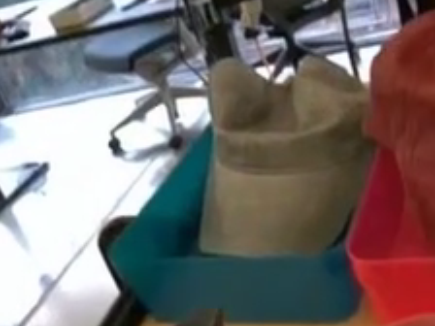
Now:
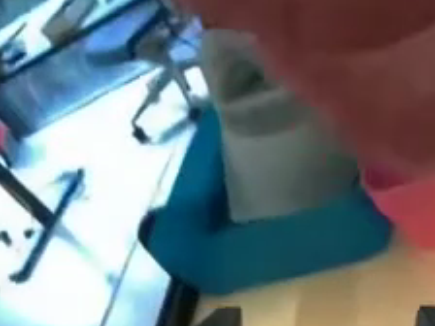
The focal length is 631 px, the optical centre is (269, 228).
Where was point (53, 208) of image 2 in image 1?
[7, 193]
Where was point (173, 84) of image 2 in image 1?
[162, 108]
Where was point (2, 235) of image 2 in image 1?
out of view
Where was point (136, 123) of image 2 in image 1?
[115, 134]
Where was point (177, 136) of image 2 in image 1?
[152, 158]
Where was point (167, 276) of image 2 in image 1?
[116, 289]
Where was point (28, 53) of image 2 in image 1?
[29, 35]
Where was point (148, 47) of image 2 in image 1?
[148, 66]
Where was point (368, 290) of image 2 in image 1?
out of view
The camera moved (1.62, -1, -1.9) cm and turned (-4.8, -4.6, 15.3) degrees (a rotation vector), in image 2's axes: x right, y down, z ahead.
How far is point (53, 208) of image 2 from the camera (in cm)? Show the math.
Same point in image 1: (7, 193)
Lens distortion: small
With the camera's turn undone = (7, 193) rotated by (4.8, 4.6, -15.3) degrees = (56, 204)
Shift in y = 204 - 208 = -4 px, too small to triangulate
Estimated depth ≈ 309.7 cm
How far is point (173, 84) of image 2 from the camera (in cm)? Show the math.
Same point in image 1: (162, 108)
Lens distortion: small
With the camera's turn undone = (162, 108) rotated by (4.8, 4.6, -15.3) degrees = (177, 81)
Shift in x = 177 - 173 = 4 px, too small to triangulate
Estimated depth ≈ 319.8 cm
